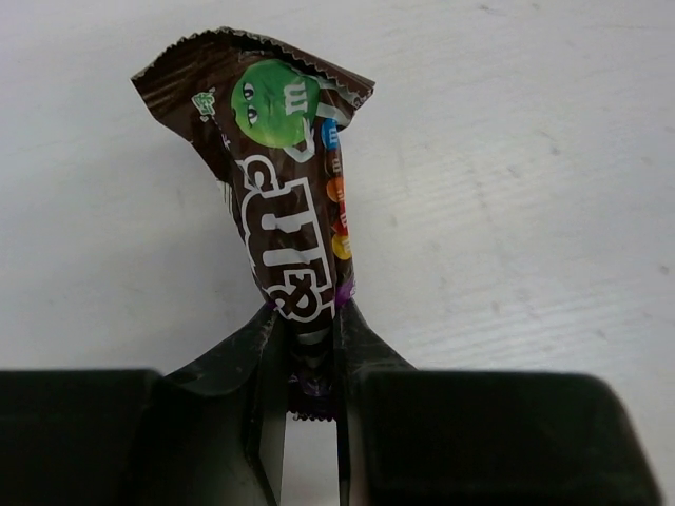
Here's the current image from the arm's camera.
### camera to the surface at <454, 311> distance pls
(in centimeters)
~16.0 centimeters.

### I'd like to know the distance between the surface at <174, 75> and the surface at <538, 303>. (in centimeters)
~14.6 centimeters.

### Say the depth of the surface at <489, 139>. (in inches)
~6.1 inches.

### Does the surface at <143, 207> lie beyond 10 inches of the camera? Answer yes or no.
No.

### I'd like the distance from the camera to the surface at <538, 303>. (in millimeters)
~159 millimeters.

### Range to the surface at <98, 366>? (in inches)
~6.5 inches.

